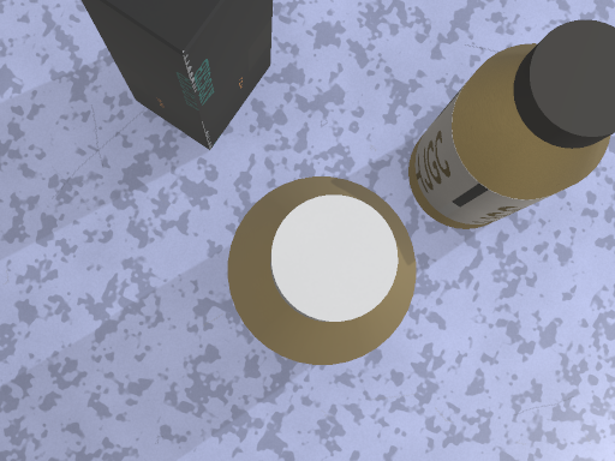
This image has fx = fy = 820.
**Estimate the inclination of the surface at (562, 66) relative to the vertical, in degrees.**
90

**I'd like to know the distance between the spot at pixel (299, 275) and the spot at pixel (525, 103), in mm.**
73

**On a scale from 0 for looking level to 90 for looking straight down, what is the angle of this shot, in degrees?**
82

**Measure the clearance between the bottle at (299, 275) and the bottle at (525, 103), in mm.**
28

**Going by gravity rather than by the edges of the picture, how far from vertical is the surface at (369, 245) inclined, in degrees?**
90

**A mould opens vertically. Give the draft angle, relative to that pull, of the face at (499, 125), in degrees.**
21

